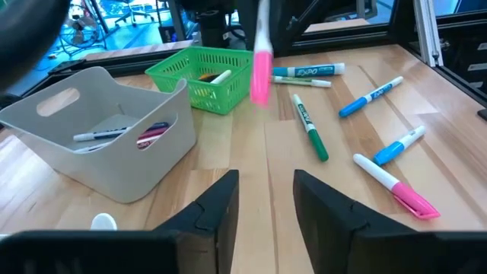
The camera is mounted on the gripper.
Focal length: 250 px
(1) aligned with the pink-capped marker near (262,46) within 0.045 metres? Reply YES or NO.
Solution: NO
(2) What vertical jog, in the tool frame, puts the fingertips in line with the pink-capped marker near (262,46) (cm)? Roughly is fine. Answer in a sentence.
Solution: The TCP, moving up or down in gripper coordinates to center on the pink-capped marker near (262,46), needs to go 6 centimetres up.
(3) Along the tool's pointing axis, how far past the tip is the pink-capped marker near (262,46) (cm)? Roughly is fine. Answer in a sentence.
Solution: Ignoring sideways offset, the pink-capped marker near (262,46) is ahead of the fingertips along the gripper's pointing direction by 7 centimetres.
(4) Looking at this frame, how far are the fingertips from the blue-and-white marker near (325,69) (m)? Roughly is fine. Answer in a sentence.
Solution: From the end effector fingertips to the blue-and-white marker near (325,69) it is 0.35 metres.
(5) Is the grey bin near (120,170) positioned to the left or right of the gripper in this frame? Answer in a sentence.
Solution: Relative to the end effector, the grey bin near (120,170) falls on the left.
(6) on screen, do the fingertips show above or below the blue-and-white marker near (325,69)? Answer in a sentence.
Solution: The fingertips appear below the blue-and-white marker near (325,69) in the picture.
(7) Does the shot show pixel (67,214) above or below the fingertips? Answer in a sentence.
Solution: Pixel (67,214) appears below the fingertips in the shot.
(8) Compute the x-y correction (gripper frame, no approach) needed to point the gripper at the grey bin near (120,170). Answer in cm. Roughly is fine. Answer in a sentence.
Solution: To line the gripper up with the grey bin near (120,170) in its own frame, it should move 12 centimetres left and 5 centimetres down.
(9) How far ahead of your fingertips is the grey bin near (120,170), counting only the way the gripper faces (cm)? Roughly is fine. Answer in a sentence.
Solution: The remaining forward travel before the fingers are even with the grey bin near (120,170) is 10 centimetres.
